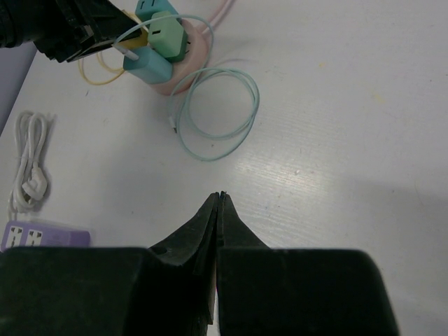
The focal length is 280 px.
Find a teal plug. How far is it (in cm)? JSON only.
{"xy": [151, 68], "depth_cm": 33.0}
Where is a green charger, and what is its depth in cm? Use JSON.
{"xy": [169, 38], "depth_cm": 32.3}
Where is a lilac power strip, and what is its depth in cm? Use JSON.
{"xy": [21, 234], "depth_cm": 41.1}
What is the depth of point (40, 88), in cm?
53.9
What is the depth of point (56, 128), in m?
0.49
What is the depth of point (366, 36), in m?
0.29
